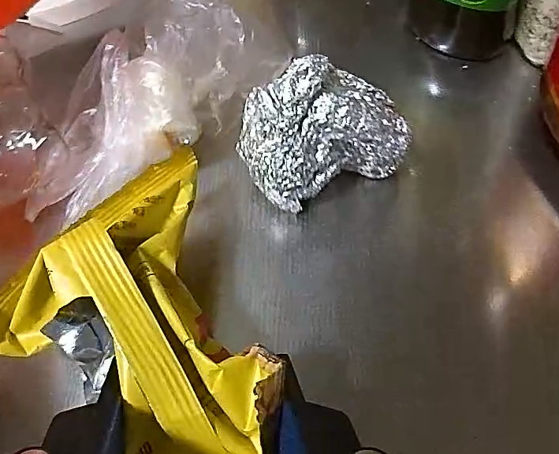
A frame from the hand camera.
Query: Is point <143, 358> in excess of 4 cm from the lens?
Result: yes
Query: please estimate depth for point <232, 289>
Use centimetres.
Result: roughly 14.9 cm
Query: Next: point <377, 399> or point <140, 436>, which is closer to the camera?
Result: point <140, 436>
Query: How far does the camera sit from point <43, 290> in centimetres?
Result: roughly 10.4 cm
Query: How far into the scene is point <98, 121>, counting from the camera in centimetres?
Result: roughly 15.7 cm
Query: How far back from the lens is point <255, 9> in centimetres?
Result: roughly 22.7 cm
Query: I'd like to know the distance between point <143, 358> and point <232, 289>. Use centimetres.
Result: roughly 5.5 cm
